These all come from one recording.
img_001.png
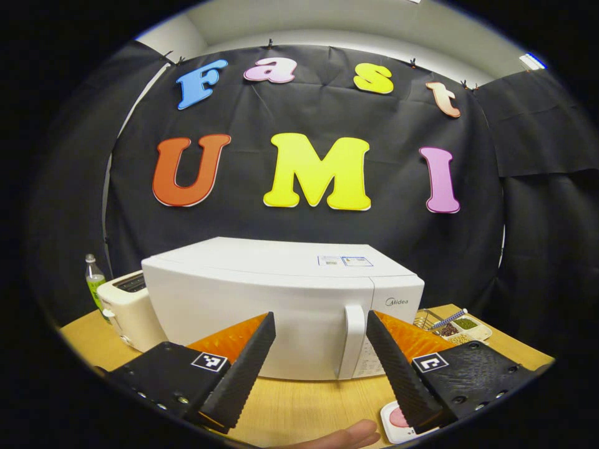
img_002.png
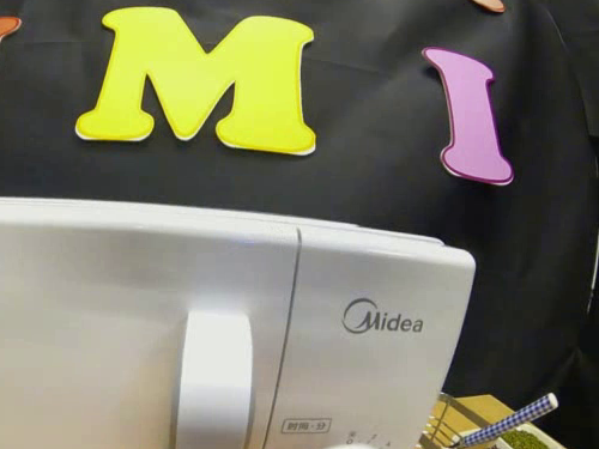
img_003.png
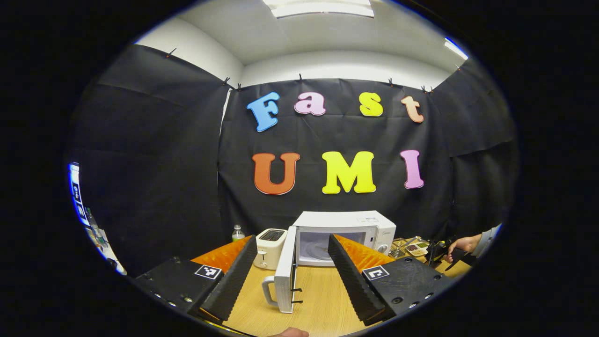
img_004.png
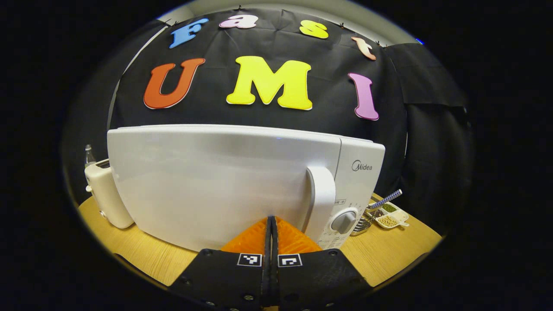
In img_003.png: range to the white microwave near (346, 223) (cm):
52
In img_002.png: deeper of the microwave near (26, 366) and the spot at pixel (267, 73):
spot at pixel (267, 73)
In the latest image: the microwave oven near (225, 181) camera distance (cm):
12
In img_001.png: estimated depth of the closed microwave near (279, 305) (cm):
20
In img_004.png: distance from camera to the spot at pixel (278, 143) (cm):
11
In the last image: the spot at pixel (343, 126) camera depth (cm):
52
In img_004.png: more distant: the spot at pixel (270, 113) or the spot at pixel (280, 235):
spot at pixel (270, 113)
